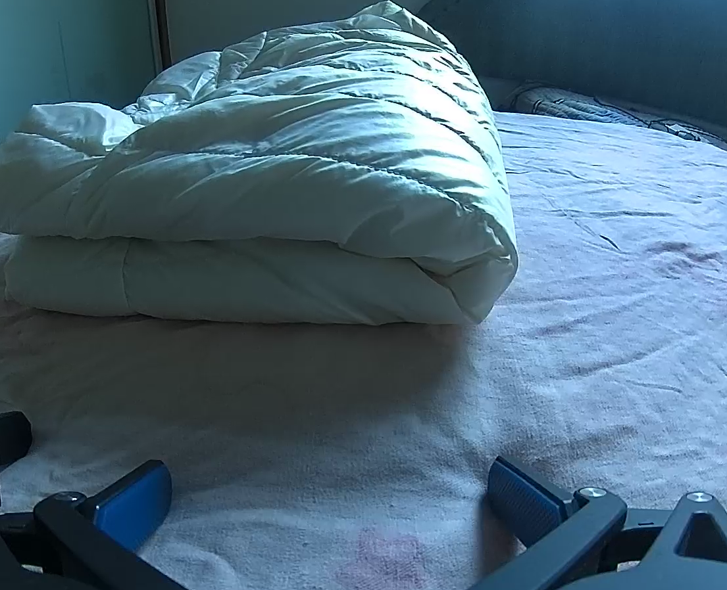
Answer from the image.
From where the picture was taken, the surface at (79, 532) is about 0.07 metres away.
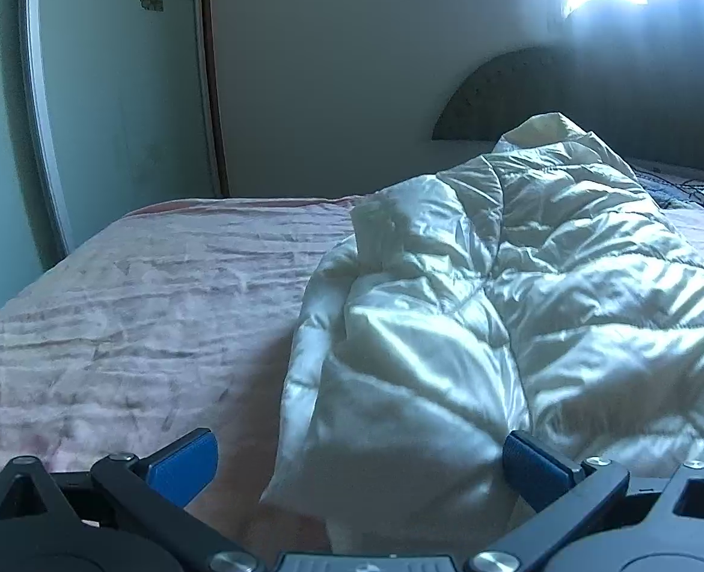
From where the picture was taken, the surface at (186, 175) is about 1.32 metres away.
